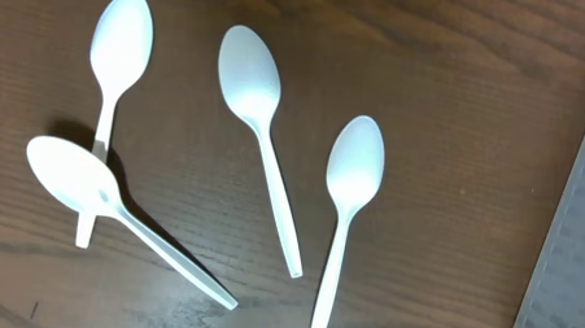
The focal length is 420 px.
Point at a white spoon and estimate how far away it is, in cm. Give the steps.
Position in the image: (249, 75)
Endpoints: (235, 26), (298, 276)
Size in the image = √((298 - 235)² + (276 - 26)²) = 258 px
Actual size ≈ 16.9 cm
Distance = focal length × actual size / size in the image = 420 × 16.9 / 258 = 27.5 cm
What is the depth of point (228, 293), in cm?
29.4
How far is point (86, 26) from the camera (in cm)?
26.3
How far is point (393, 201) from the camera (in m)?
0.286
